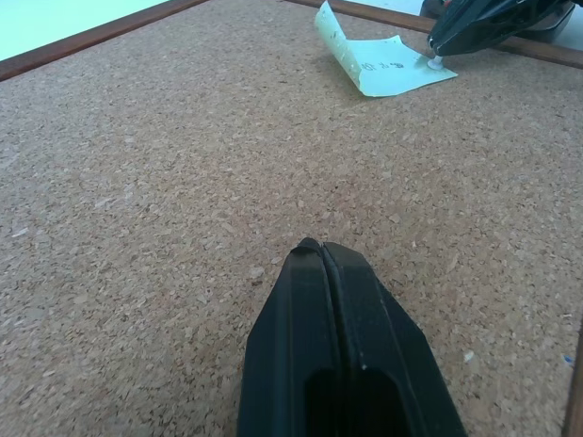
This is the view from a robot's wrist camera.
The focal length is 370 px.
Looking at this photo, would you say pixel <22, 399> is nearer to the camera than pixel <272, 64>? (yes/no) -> yes
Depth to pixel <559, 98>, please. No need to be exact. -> Close to 17 centimetres.
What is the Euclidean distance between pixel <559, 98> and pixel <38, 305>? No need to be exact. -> Approximately 22 centimetres.
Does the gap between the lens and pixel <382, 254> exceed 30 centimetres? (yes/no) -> no
